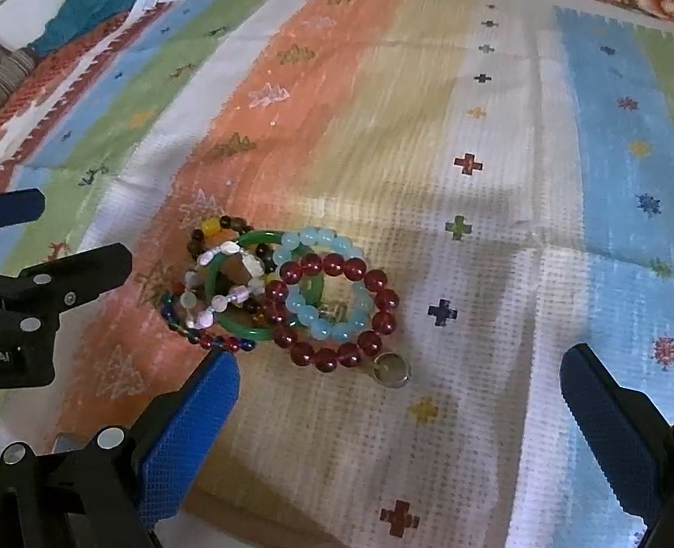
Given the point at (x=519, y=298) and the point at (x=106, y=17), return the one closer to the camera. Closer: the point at (x=519, y=298)
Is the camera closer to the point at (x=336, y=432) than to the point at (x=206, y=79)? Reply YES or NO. YES
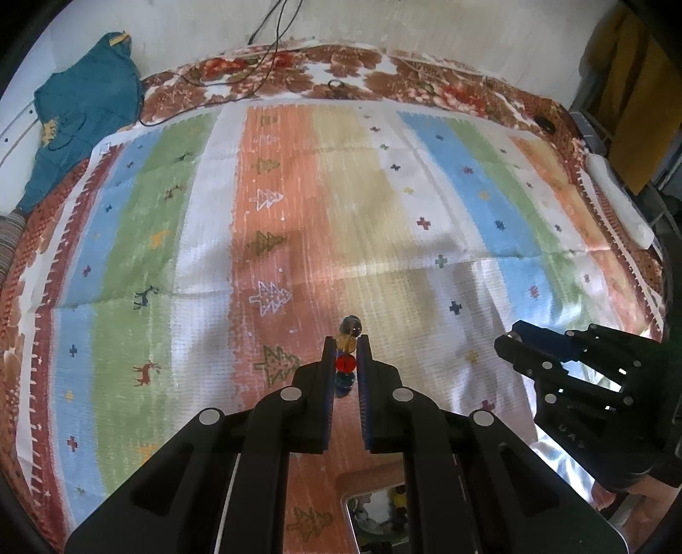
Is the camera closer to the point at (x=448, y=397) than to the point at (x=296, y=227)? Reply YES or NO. YES
